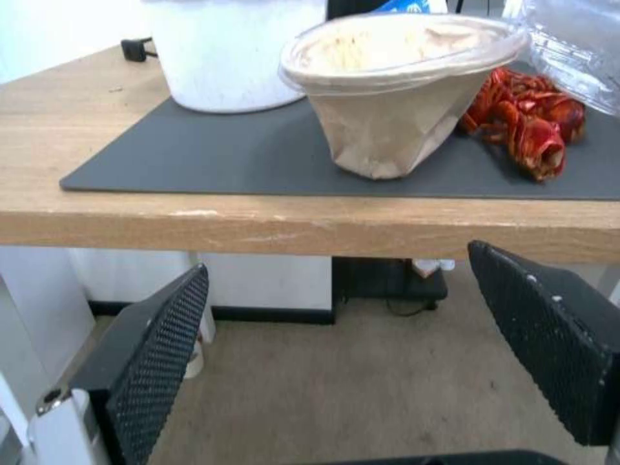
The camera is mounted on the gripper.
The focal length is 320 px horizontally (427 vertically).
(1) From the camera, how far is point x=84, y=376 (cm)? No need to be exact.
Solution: Roughly 7 centimeters from the viewpoint.
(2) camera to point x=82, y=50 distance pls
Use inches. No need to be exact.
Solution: Roughly 32 inches from the viewpoint.
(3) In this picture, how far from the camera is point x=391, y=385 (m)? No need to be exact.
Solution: Estimated at 0.98 meters.
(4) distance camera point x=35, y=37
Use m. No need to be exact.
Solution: 0.81 meters from the camera.
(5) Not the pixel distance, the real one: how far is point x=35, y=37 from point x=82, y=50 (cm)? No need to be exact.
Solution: Just about 12 centimeters.
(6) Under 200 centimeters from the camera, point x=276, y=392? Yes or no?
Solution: yes
